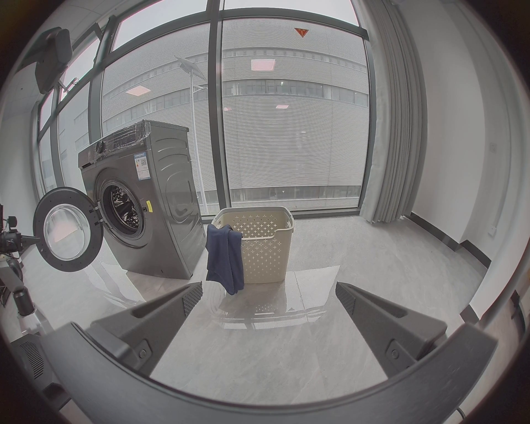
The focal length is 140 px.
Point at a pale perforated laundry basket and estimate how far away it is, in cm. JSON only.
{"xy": [267, 227], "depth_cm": 84.5}
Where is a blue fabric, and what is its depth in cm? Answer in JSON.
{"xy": [223, 242], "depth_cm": 55.4}
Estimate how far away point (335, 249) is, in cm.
96.0
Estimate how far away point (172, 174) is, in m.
0.61
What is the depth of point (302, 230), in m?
1.21
